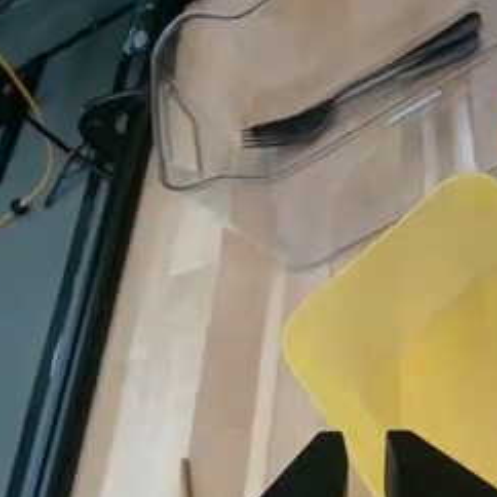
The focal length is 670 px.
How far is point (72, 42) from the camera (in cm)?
300.2
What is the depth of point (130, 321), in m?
0.502
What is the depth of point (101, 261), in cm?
53.4
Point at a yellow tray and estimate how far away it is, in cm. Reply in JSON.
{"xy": [473, 341], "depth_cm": 34.6}
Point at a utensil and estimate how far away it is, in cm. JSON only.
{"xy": [290, 130], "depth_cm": 48.8}
